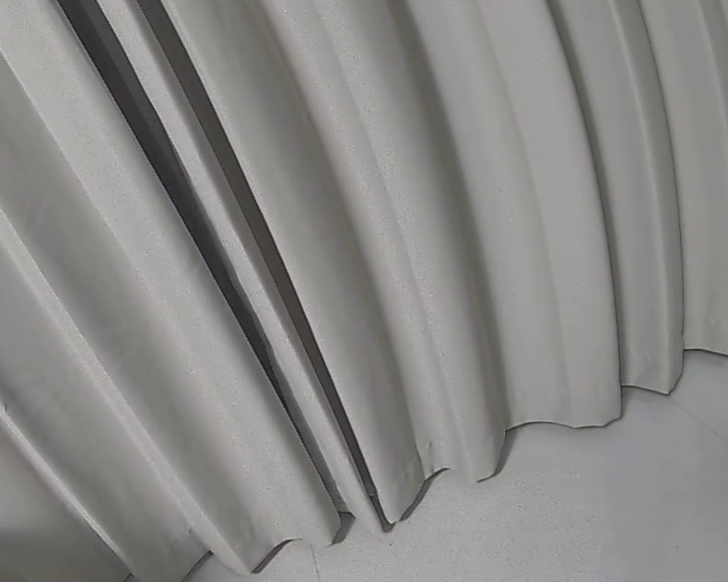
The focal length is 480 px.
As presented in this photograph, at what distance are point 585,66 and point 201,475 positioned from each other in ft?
2.954

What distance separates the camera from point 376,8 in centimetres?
64.7

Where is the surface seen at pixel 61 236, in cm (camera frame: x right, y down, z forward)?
(-41.1, -9.9, 59.2)

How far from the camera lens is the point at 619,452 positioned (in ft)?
2.773

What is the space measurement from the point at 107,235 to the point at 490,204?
586mm

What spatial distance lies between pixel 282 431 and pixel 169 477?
0.216m

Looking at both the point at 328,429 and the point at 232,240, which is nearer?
the point at 232,240

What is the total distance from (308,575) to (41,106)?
895 millimetres

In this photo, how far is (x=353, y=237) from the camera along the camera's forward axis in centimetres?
74.4

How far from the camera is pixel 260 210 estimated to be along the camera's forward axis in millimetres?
641

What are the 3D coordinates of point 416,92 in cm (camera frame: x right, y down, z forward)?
(8.1, -28.1, 69.8)

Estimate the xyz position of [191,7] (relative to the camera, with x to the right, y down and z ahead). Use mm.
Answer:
(-190, -364, 556)

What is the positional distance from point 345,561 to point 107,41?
0.914m

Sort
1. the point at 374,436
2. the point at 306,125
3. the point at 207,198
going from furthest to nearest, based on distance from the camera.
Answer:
the point at 374,436 → the point at 306,125 → the point at 207,198

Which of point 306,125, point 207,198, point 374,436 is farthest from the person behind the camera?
point 374,436

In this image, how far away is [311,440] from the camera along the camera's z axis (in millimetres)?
783

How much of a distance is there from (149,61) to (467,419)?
728mm

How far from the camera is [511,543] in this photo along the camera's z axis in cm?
72.8

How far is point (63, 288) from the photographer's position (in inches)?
23.01

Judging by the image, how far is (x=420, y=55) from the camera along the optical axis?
71.0 centimetres

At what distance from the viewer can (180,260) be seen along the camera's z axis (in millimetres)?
628

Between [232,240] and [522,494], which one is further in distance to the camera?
[522,494]
